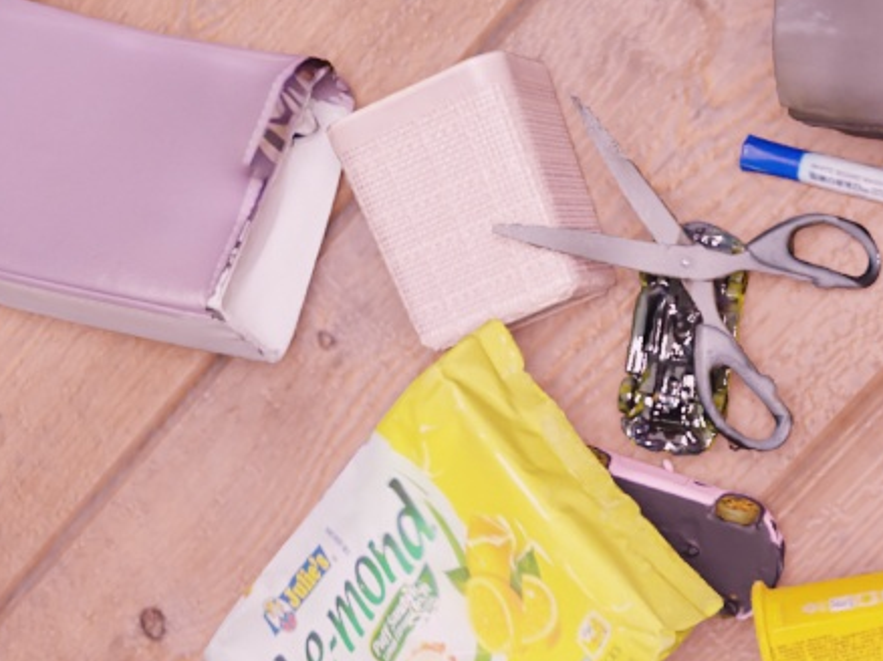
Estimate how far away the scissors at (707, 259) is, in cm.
79.1
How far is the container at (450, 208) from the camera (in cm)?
83.3
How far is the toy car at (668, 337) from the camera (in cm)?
82.6
